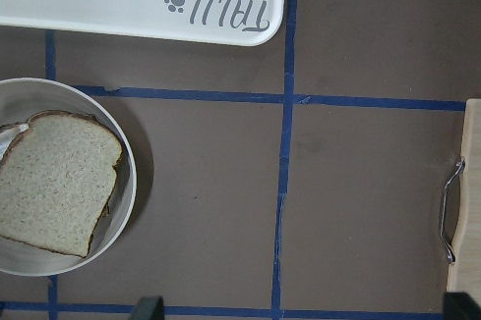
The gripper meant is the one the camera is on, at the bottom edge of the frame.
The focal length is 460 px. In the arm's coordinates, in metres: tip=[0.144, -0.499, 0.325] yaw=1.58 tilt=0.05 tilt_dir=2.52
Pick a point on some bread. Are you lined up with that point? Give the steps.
Bread: pixel (51, 186)
Where the gripper would land: (269, 174)
Error right in the image ~ -0.213 m
Error up in the image ~ -0.001 m
Image right, in the arm's axes = (cos(yaw), sin(yaw)) = (cos(1.58), sin(1.58)) = (-0.009, 1.000)
Image up, in the arm's axes = (-sin(yaw), cos(yaw)) = (-1.000, -0.009)
Move = error right * image right + error up * image up = -0.213 * (-0.009, 1.000) + (-0.001) * (-1.000, -0.009) = (0.003, -0.213) m
New position = tip + move = (0.144, -0.499) + (0.003, -0.213) = (0.147, -0.712) m
Distance to move = sqrt(0.003**2 + (-0.213)**2) = 0.213 m
Lined up (within 0.02 m)? 0.213 >= 0.02, so no
